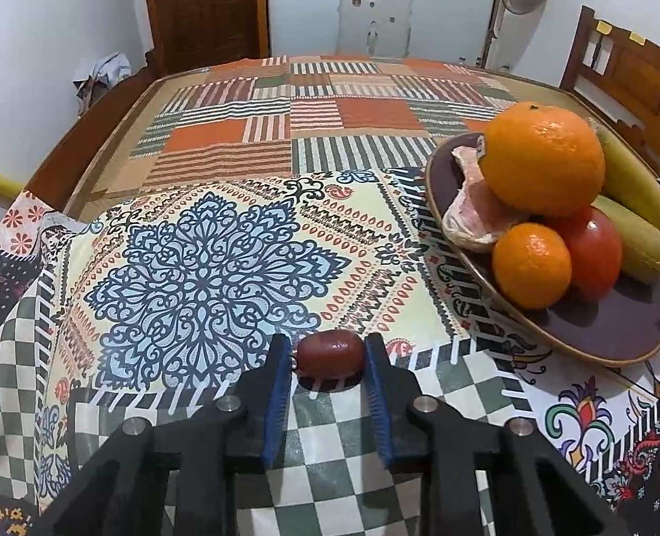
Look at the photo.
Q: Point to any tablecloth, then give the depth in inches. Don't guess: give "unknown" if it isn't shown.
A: (204,261), 6.4 inches
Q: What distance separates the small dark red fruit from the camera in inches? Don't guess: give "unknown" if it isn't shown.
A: 4.5 inches.
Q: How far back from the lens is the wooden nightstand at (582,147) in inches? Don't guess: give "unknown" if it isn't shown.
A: unknown
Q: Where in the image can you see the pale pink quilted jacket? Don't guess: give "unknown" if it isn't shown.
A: unknown
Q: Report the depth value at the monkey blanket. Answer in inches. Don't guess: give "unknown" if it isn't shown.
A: unknown
